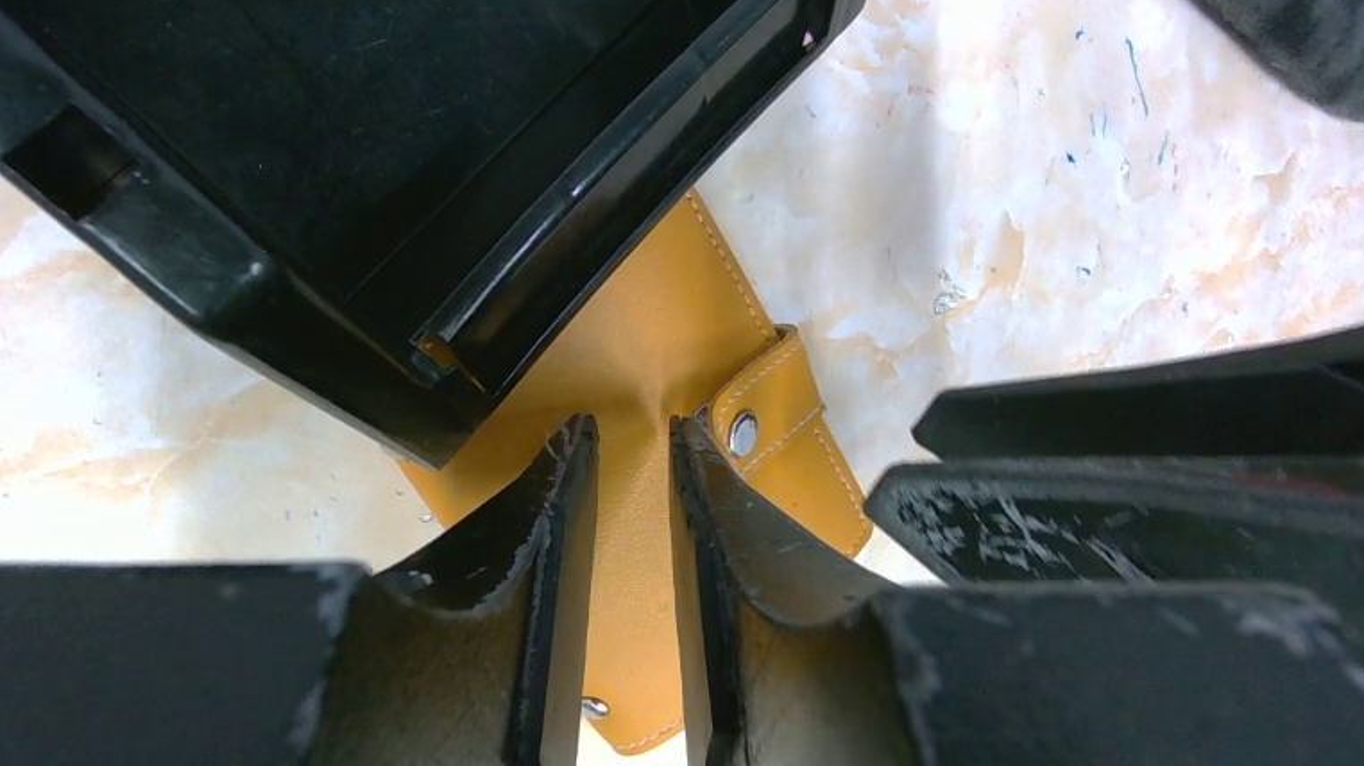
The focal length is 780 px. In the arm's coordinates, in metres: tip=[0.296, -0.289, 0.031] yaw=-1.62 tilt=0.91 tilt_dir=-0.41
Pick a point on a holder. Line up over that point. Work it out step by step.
Holder: pixel (661, 319)
Going straight down, the gripper lands at: (616, 432)
Error right in the image ≈ 0.010 m
Error up in the image ≈ 0.023 m
Image right, in the arm's axes = (cos(yaw), sin(yaw)) = (cos(-1.62), sin(-1.62)) = (-0.049, -0.999)
Image up, in the arm's axes = (-sin(yaw), cos(yaw)) = (0.999, -0.049)
Move = error right * image right + error up * image up = 0.010 * (-0.049, -0.999) + 0.023 * (0.999, -0.049) = (0.022, -0.011) m
New position = tip + move = (0.296, -0.289) + (0.022, -0.011) = (0.318, -0.300) m
Distance to move = sqrt(0.022^2 + (-0.011)^2) = 0.025 m
Lined up already (within 0.02 m)? 0.025 >= 0.02, so no
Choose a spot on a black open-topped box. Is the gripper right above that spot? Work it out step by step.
Black open-topped box: pixel (303, 86)
Going straight down, the gripper lands at: (616, 432)
Error right in the image ≈ -0.056 m
Error up in the image ≈ 0.064 m
Image right, in the arm's axes = (cos(yaw), sin(yaw)) = (cos(-1.62), sin(-1.62)) = (-0.049, -0.999)
Image up, in the arm's axes = (-sin(yaw), cos(yaw)) = (0.999, -0.049)
Move = error right * image right + error up * image up = -0.056 * (-0.049, -0.999) + 0.064 * (0.999, -0.049) = (0.067, 0.053) m
New position = tip + move = (0.296, -0.289) + (0.067, 0.053) = (0.363, -0.236) m
Distance to move = sqrt(0.067^2 + 0.053^2) = 0.085 m
Lined up (within 0.02 m)? 0.085 >= 0.02, so no
